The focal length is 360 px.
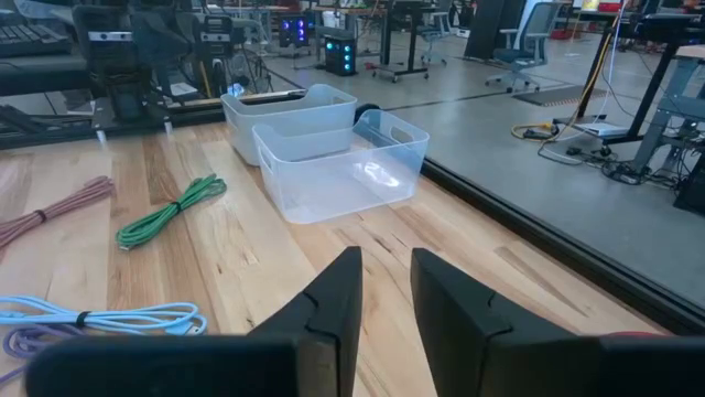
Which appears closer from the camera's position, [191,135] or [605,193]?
[191,135]

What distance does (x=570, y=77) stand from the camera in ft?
15.438

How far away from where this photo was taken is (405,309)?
306 millimetres

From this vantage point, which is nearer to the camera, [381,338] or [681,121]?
[381,338]

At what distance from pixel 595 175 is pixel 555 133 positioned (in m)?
0.707

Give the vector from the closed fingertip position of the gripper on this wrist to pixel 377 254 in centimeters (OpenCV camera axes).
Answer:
(1.4, 3.8, 25.9)

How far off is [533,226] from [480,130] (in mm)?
3197

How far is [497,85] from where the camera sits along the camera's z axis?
185.63 inches

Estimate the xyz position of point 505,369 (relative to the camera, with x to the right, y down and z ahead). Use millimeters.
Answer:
(23, 26, 53)

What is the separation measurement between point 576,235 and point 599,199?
1.845 feet

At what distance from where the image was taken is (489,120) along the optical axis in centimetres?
360.8

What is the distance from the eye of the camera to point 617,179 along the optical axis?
2.580 meters

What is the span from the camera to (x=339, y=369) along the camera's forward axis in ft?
0.200

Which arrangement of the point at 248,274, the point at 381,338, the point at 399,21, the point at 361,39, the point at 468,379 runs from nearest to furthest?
the point at 468,379 < the point at 381,338 < the point at 248,274 < the point at 399,21 < the point at 361,39

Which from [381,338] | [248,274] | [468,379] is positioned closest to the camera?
[468,379]

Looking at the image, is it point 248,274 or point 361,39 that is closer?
point 248,274

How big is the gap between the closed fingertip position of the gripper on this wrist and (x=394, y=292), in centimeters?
22.5

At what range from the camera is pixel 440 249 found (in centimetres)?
37.8

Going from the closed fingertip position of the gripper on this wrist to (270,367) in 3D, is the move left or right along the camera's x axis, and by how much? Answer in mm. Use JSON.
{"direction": "left", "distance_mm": 19}

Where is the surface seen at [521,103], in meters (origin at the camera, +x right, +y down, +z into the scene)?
(1.979, -1.127, 4.173)

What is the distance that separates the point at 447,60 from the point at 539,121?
252.7cm

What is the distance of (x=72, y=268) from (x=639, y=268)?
2209mm

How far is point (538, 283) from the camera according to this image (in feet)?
1.101

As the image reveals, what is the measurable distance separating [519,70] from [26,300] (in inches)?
213.29

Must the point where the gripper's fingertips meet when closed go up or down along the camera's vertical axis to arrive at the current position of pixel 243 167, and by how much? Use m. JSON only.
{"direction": "up", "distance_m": 0.067}

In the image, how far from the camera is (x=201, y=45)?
21.23 inches

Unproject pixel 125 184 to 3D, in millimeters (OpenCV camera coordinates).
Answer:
(-309, -19, 479)
